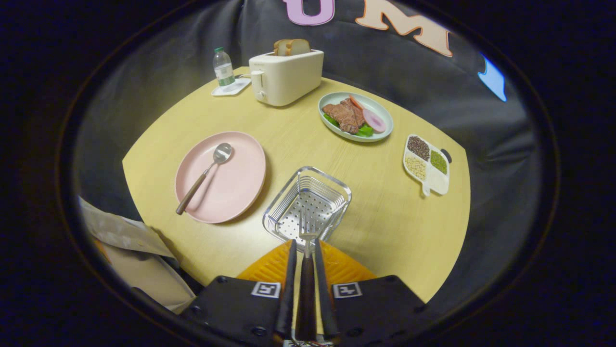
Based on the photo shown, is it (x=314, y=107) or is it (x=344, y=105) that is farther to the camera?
(x=314, y=107)

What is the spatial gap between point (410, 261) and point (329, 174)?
27.6 cm

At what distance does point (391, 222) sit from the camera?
272 millimetres

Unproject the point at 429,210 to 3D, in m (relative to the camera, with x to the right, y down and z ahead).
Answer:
(0.269, 0.080, 0.281)

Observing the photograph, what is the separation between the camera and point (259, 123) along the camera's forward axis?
360mm

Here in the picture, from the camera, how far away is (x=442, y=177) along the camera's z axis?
0.298 meters

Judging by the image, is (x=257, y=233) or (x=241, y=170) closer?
(x=257, y=233)

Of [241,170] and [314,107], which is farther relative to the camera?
[314,107]

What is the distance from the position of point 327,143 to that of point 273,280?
31.8 cm

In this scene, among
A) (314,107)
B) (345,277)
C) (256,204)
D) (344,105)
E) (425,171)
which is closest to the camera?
(345,277)

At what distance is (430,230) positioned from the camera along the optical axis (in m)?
0.262

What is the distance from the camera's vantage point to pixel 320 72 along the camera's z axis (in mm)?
376

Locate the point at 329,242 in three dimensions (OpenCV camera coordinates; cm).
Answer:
(3.1, 12.4, 25.4)

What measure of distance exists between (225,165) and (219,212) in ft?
0.367

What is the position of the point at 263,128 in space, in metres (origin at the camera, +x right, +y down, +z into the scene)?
(-0.117, -0.143, 0.354)

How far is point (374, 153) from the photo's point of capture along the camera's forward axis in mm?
336

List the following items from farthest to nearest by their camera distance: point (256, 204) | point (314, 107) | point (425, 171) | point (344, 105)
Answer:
point (314, 107) → point (344, 105) → point (425, 171) → point (256, 204)

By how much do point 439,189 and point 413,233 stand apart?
142mm

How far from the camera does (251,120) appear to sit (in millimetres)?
364

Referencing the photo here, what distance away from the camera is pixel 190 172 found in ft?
0.895

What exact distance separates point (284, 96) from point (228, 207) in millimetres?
324

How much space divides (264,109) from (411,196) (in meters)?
0.450

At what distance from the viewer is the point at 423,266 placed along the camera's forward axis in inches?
8.97
